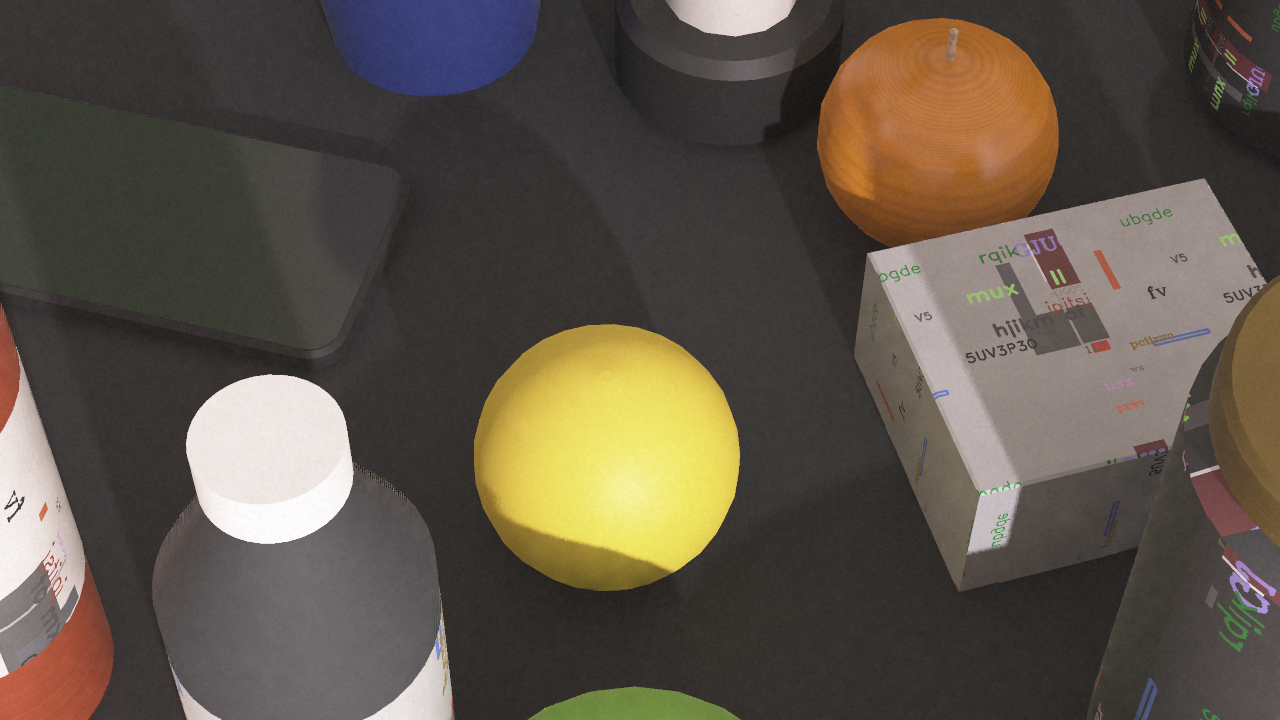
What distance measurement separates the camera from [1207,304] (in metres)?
0.596

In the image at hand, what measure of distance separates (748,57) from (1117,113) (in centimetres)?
12.0

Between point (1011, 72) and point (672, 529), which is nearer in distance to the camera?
point (672, 529)

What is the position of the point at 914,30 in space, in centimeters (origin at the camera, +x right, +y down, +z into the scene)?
(7.6, -9.1, 63.7)

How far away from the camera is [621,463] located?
547mm

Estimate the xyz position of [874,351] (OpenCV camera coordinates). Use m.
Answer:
(0.063, -0.002, 0.621)

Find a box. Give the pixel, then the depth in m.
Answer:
[1048, 370], 0.582 m

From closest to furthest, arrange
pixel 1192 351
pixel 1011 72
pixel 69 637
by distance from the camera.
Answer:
pixel 69 637 < pixel 1192 351 < pixel 1011 72

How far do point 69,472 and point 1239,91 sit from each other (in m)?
0.350

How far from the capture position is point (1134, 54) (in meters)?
0.715

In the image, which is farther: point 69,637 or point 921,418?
point 921,418

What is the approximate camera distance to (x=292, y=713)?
45.8 cm

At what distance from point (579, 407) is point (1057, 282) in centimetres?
13.6

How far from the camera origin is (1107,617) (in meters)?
0.591

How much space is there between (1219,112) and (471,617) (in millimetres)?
275

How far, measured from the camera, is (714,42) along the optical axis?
2.191ft

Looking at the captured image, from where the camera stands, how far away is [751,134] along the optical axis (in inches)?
26.87

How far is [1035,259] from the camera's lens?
605mm
